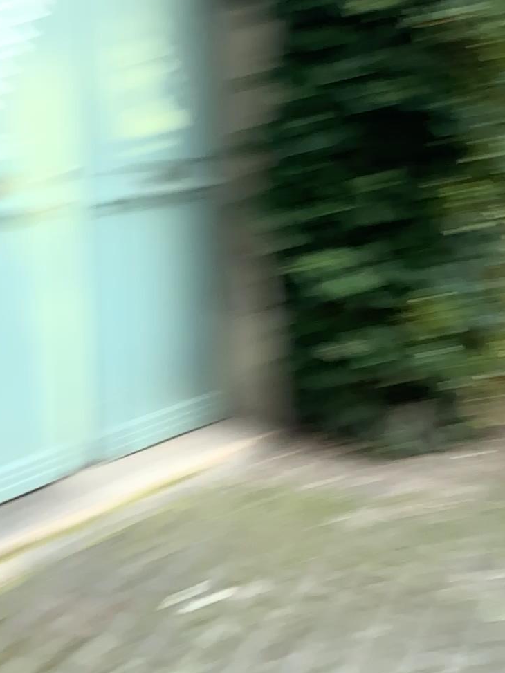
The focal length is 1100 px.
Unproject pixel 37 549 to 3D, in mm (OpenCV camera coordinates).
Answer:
(-591, 581, 3156)

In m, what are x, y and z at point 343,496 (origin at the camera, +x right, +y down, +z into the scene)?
(0.28, 0.49, 3.44)

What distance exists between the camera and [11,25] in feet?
10.8

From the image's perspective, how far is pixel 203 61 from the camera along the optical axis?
3.45 metres

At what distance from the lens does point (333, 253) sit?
12.3 ft

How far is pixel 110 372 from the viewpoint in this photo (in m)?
3.53

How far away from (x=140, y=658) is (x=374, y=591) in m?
0.63

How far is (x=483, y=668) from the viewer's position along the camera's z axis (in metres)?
2.47

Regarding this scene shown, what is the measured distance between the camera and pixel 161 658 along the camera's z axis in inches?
99.6

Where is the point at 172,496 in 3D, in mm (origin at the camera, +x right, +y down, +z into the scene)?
(-240, 481, 3412)

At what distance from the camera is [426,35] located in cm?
361

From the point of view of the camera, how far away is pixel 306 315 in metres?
3.88

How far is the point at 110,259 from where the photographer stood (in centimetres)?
347

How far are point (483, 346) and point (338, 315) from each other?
53 cm
